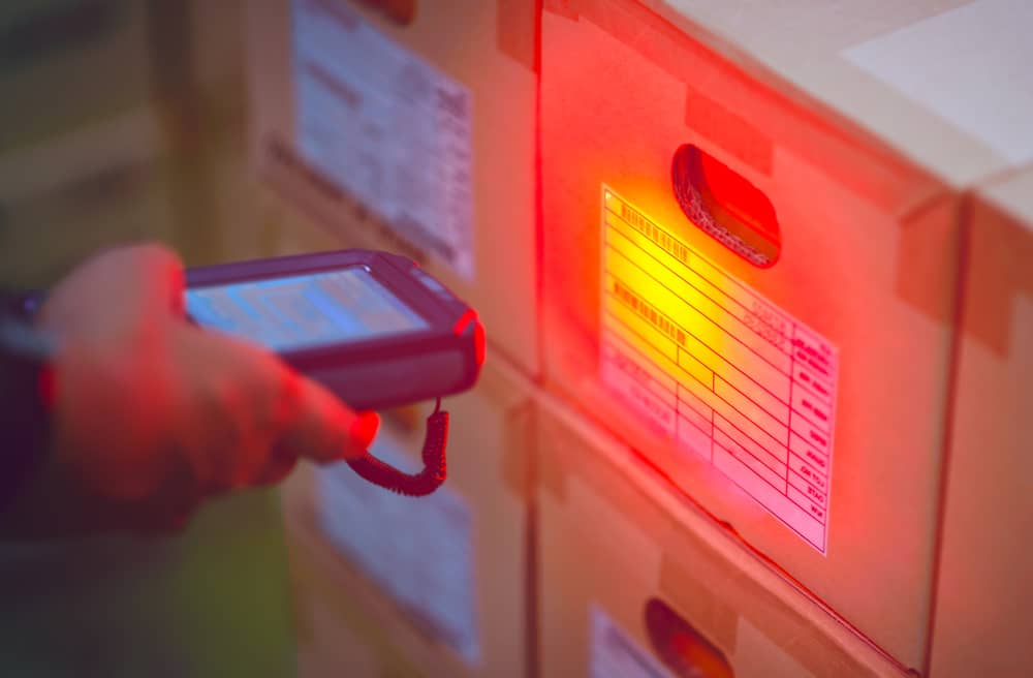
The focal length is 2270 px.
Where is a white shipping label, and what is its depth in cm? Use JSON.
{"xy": [718, 369], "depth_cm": 104.2}
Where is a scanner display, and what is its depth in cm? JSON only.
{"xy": [305, 309], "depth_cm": 95.5}
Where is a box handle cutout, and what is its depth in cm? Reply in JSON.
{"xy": [726, 206], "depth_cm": 102.0}
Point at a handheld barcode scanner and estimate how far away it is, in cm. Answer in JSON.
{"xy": [352, 336], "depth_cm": 92.5}
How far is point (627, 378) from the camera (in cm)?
111.4
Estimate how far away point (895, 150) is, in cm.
90.1
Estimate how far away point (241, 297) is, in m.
0.964
